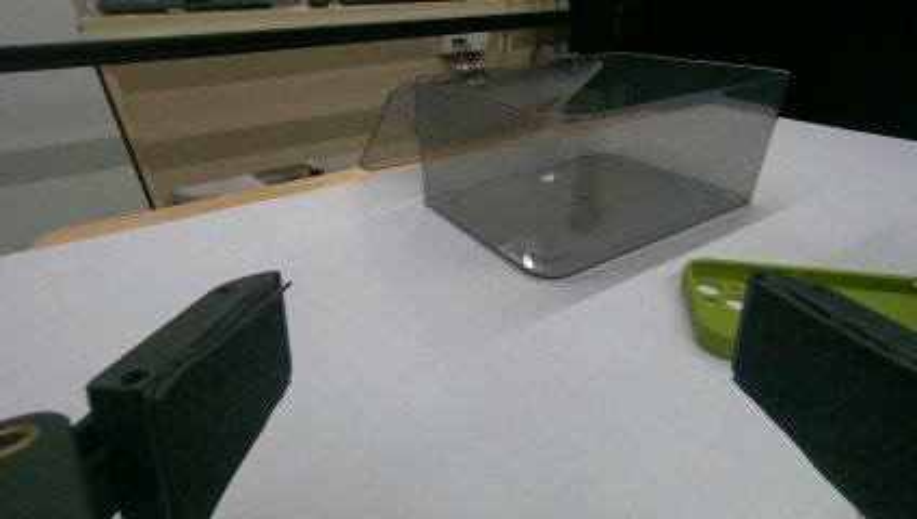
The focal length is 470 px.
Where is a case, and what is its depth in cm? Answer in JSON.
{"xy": [716, 295], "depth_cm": 25.7}
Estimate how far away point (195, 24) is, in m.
1.154
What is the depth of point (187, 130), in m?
1.251
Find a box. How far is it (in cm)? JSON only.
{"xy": [593, 163], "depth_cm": 25.3}
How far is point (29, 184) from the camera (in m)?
1.102
